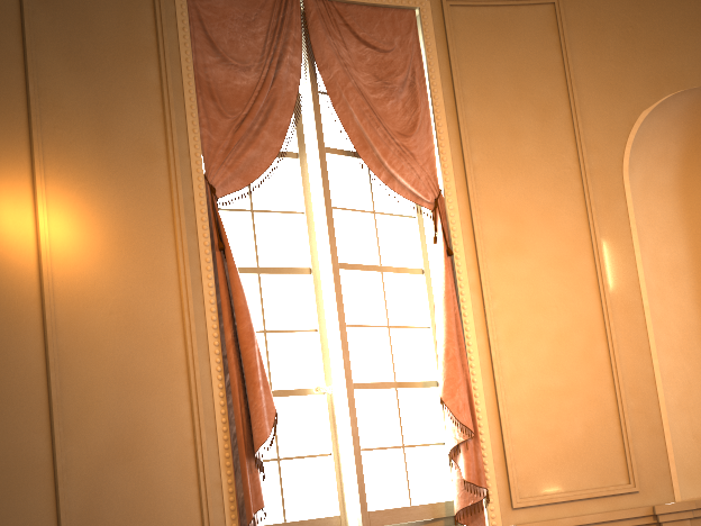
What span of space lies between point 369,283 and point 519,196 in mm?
969

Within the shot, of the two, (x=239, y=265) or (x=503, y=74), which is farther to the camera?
(x=503, y=74)

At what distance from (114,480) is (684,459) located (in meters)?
3.09

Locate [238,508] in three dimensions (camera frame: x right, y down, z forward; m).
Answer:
(-0.49, 1.08, 4.40)

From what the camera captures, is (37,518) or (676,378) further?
(676,378)

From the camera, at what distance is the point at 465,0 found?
5.65 metres

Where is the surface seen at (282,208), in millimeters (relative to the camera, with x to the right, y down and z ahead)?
(-342, -274, 5205)

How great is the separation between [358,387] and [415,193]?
3.53ft

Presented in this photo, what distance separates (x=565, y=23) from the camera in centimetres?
567

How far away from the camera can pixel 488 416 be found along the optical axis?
5051mm

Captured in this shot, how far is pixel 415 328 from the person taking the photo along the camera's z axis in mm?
5305

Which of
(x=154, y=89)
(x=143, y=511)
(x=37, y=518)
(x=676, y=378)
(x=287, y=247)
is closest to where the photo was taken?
(x=37, y=518)

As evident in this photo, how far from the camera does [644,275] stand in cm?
547

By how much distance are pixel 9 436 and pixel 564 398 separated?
2.74m

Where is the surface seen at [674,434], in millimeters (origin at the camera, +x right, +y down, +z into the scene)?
(1790, 942, 5316)

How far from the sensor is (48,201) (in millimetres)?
4196

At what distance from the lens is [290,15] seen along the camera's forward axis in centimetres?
531

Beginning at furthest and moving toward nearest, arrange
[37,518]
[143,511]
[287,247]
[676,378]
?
[676,378], [287,247], [143,511], [37,518]

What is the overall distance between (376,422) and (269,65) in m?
1.85

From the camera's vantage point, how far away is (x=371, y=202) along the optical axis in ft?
17.6

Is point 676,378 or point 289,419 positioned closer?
point 289,419

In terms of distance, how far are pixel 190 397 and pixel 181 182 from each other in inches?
38.5

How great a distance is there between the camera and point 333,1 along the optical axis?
546 centimetres
